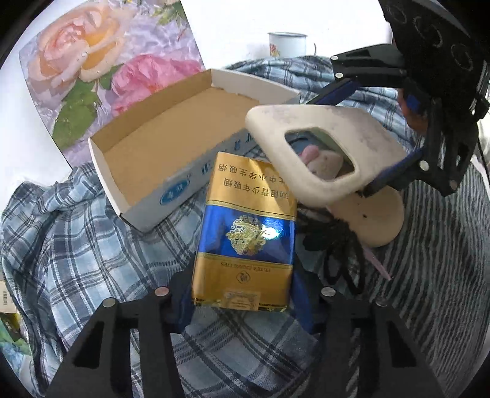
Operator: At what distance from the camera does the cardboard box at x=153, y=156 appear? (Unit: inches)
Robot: About 8.0 inches
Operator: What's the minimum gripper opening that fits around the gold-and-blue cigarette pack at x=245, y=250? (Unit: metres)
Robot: About 0.049 metres
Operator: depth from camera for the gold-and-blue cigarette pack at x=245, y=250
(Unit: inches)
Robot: About 3.7 inches
